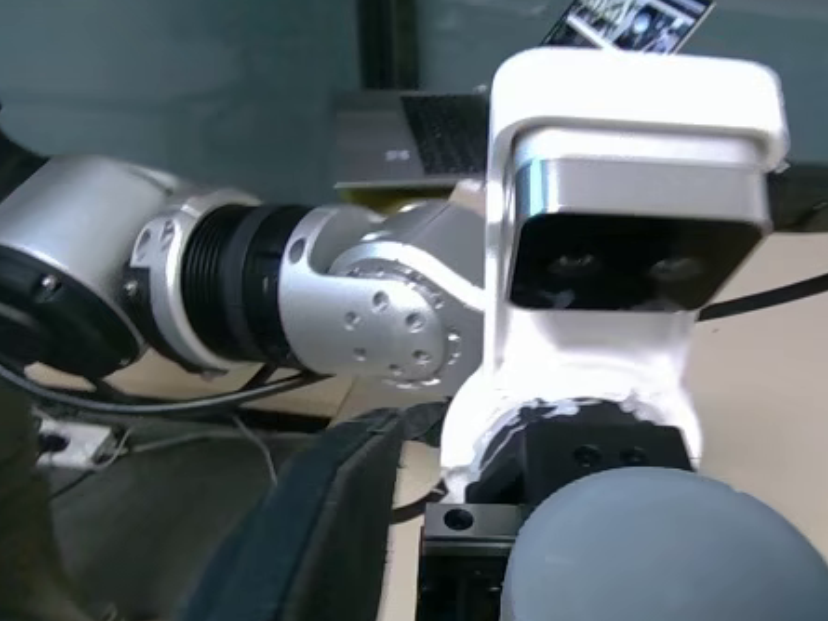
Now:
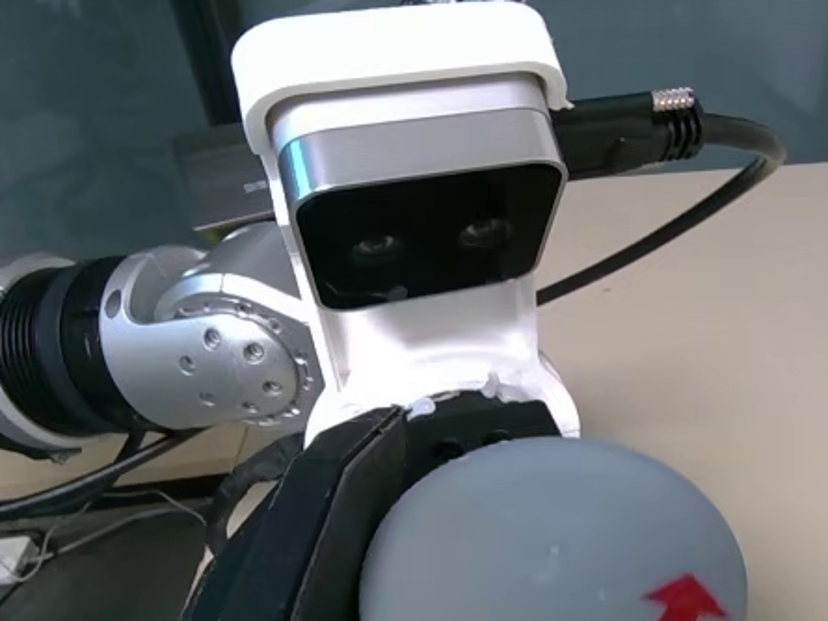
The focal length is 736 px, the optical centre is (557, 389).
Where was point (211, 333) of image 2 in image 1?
[380, 296]
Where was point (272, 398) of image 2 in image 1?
[418, 366]
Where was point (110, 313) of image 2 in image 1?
[292, 259]
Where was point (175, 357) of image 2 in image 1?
[343, 311]
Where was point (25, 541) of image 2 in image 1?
[105, 433]
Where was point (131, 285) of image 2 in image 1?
[314, 237]
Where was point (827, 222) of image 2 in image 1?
out of view
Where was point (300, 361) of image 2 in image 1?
[452, 337]
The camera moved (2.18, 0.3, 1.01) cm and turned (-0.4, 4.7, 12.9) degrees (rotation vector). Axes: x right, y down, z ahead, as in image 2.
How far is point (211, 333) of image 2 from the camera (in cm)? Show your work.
In image 1: (380, 296)
Lens distortion: small
Corrected for the turn = (380, 296) rotated by (0.4, -4.7, -12.9) degrees = (298, 338)
Disparity in x = 298 - 211 = 87 px
Pixels from centre = 298 - 557 = -259 px
Depth = (focal length · move right - pixels from centre · move ahead) / disparity = (736 · 2.18 - (-259) · 1.01) / 87 = (1604.48 - (-261.59)) / 87 = 1866.07 / 87 = 21.4 cm
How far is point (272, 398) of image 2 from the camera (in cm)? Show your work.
In image 1: (418, 366)
Lens distortion: small
Corrected for the turn = (418, 366) rotated by (0.4, -4.7, -12.9) degrees = (353, 399)
Disparity in x = 353 - 272 = 81 px
Pixels from centre = 353 - 557 = -204 px
Depth = (focal length · move right - pixels from centre · move ahead) / disparity = (736 · 2.18 - (-204) · 1.01) / 81 = (1604.48 - (-206.04)) / 81 = 1810.52 / 81 = 22.4 cm
